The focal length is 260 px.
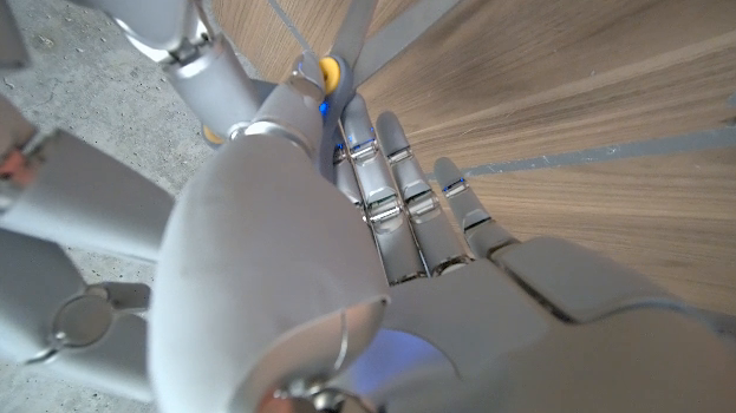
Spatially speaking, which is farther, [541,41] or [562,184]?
[562,184]

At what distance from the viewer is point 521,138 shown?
33.3 cm

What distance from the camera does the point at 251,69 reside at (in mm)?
613

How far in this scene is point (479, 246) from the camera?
115 mm

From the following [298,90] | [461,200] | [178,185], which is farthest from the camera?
[178,185]

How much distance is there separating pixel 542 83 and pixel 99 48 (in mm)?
712

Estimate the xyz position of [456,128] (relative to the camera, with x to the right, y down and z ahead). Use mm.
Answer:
(126, -103, 381)

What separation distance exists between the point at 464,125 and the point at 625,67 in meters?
0.163

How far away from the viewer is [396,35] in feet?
0.435

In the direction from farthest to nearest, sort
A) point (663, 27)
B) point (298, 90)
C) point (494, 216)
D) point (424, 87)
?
point (494, 216), point (424, 87), point (663, 27), point (298, 90)

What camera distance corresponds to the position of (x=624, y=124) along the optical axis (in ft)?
0.846

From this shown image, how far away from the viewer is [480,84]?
0.314 metres

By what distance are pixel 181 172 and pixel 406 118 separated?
47.1 centimetres

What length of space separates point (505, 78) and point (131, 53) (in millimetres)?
651

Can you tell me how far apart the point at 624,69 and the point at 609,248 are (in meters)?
0.247

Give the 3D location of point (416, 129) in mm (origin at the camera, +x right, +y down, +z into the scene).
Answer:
(78, -115, 432)

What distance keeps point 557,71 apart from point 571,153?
0.097 metres

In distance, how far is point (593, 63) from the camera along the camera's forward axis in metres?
0.239

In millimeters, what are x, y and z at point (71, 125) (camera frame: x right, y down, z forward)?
(-525, -131, 451)

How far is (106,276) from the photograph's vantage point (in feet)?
1.567

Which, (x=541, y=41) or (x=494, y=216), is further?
(x=494, y=216)

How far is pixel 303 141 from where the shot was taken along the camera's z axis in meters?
0.080
